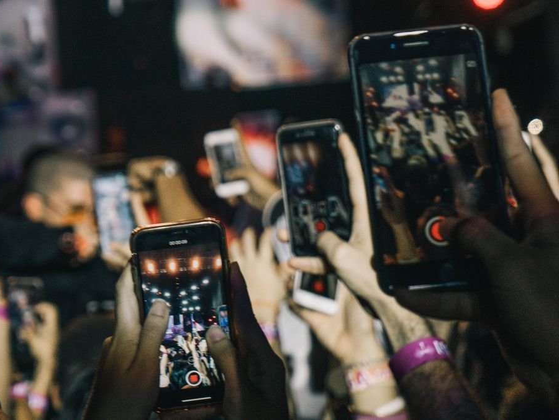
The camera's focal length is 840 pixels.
**For a two-finger grasp, how wide is the purple wristband @ x=417, y=356? Measure in mm. Roughly is fine.**
23 mm.

**How long does the purple wristband @ x=417, y=356 measure from end to end? Measure in mm. Roughly is fine.**
57 mm.

